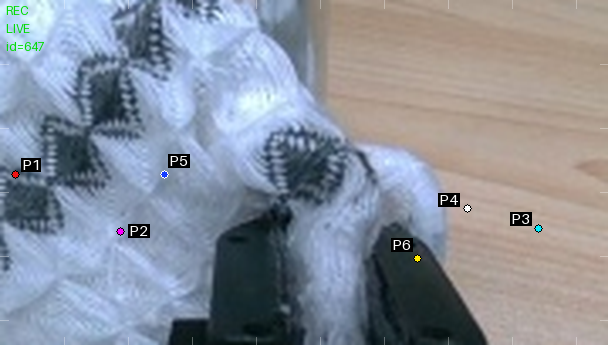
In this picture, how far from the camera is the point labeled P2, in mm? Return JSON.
{"result_mm": 111}
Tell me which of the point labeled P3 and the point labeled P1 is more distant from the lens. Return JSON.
{"result": "point labeled P3"}
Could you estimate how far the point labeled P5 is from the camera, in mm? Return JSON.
{"result_mm": 110}
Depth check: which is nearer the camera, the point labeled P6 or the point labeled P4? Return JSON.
{"result": "point labeled P6"}
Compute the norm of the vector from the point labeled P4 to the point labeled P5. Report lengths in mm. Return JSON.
{"result_mm": 76}
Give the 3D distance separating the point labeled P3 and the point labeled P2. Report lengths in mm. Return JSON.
{"result_mm": 91}
